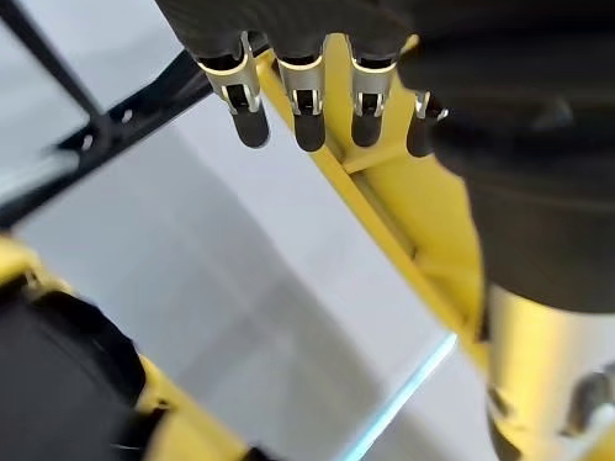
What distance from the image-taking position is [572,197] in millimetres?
54

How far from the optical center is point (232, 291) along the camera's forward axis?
864mm

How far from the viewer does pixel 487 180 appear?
0.06 meters

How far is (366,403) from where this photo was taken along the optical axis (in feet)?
3.04

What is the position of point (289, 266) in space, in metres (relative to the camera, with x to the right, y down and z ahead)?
(-0.043, 0.087, 0.909)

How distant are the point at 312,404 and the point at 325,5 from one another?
0.93 metres

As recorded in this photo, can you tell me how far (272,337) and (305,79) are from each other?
78.2cm

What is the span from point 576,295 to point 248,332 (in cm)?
84.9

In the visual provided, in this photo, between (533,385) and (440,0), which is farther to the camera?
(533,385)

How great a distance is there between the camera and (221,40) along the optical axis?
0.326ft

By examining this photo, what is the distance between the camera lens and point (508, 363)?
0.09m

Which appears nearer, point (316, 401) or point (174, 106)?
point (174, 106)

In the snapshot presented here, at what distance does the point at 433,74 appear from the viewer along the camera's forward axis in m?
0.06

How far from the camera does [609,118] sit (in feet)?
0.17

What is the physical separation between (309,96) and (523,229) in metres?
0.13

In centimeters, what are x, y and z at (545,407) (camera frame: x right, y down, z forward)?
(5.7, 4.3, 8.9)

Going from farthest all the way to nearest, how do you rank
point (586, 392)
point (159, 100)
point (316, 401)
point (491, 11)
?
point (316, 401) > point (159, 100) > point (586, 392) > point (491, 11)

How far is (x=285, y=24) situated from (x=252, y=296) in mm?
829

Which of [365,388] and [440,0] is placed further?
[365,388]

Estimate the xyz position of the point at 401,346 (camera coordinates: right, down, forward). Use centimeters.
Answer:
(24.2, 30.1, 97.2)

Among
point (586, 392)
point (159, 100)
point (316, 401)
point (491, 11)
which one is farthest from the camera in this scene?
point (316, 401)

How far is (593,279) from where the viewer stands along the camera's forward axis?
0.06 meters
